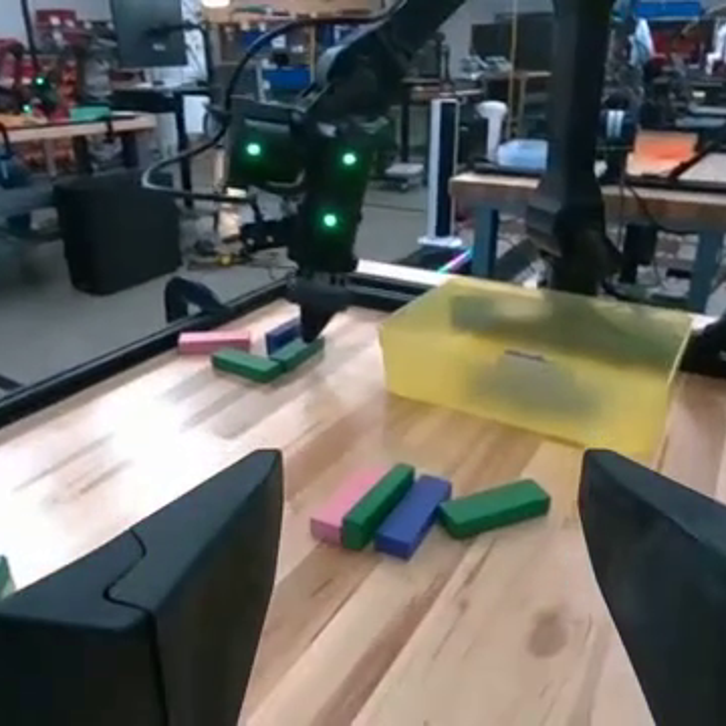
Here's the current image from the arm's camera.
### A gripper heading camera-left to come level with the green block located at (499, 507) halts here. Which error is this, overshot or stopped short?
Overshot.

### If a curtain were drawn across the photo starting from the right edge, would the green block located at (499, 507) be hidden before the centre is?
Yes.

